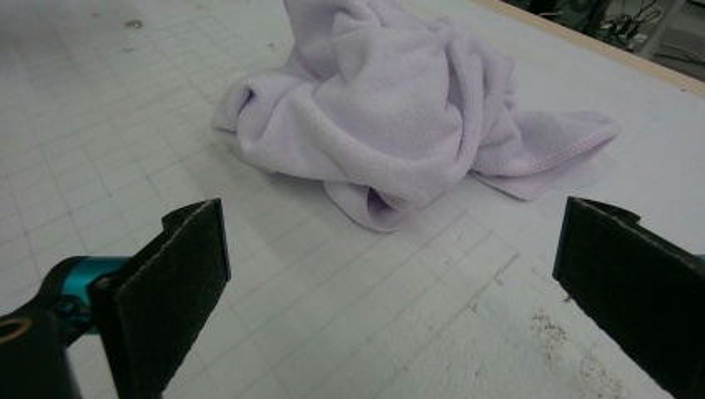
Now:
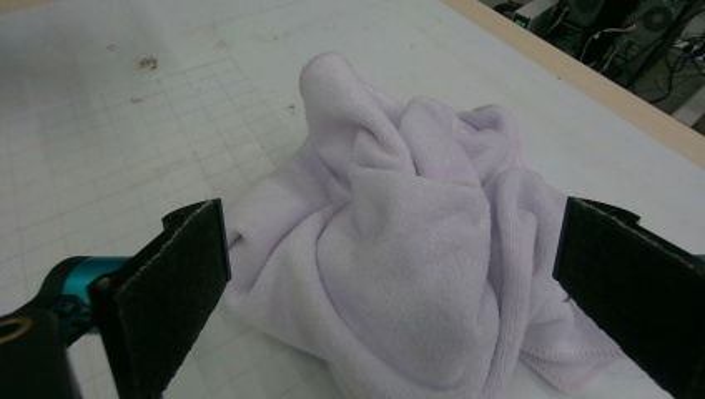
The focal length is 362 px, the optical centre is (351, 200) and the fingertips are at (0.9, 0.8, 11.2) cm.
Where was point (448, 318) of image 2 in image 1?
[423, 107]
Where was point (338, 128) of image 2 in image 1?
[319, 21]
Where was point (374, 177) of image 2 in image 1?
[353, 34]
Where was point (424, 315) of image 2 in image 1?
[405, 108]
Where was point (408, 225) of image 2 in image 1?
[384, 55]
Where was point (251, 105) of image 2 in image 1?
[235, 46]
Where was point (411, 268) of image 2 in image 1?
[391, 83]
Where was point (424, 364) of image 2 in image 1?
[409, 142]
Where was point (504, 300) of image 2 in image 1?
[464, 105]
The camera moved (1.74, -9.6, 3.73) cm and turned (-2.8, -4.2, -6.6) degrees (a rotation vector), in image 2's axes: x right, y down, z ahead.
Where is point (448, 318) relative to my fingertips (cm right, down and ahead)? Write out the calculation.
In image 1: (423, 107)
Lens distortion: small
Without the rotation = (423, 107) rotated by (2.8, 4.2, 6.6) degrees = (464, 97)
Shift in y = 97 − 318 = -221 px
Pixels from centre = 97 − 200 = -103 px
Depth = (focal length × move down − pixels from centre × move ahead) / shift = (362 × (-9.6) − (-103) × 3.73) / (-221) = (-3475.2 − (-384.19)) / (-221) = -3091.01 / (-221) = 14.0 cm
Right of the camera = (x − centre x) × depth / focal length = (448 − 351) × 14.0 / 362 = 3.8 cm
Down from the camera = (y − centre y) × depth / focal length = (318 − 200) × 14.0 / 362 = 4.6 cm
Offset = (right, down, depth) − fingertips = (3.8, 4.6, 14.0) − (0.9, 0.8, 11.2) = (2.9, 3.8, 2.8) cm
Between the fingers? no
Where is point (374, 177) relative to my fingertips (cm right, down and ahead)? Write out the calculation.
In image 1: (353, 34)
Lens distortion: small
Without the rotation = (353, 34) rotated by (2.8, 4.2, 6.6) degrees = (401, 14)
Shift in y = 14 − 177 = -163 px
Pixels from centre = 14 − 200 = -186 px
Depth = (focal length × move down − pixels from centre × move ahead) / shift = (362 × (-9.6) − (-186) × 3.73) / (-163) = (-3475.2 − (-693.78)) / (-163) = -2781.42 / (-163) = 17.1 cm
Right of the camera = (x − centre x) × depth / focal length = (374 − 351) × 17.1 / 362 = 1.1 cm
Down from the camera = (y − centre y) × depth / focal length = (177 − 200) × 17.1 / 362 = -1.1 cm
Offset = (right, down, depth) − fingertips = (1.1, -1.1, 17.1) − (0.9, 0.8, 11.2) = (0.2, -1.9, 5.9) cm
Between the fingers? no
